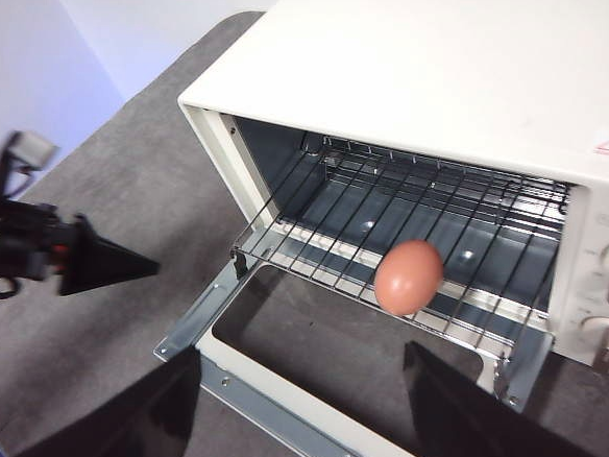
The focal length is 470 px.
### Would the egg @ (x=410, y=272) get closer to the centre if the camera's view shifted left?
no

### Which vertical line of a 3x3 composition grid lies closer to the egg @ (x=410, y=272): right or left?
right

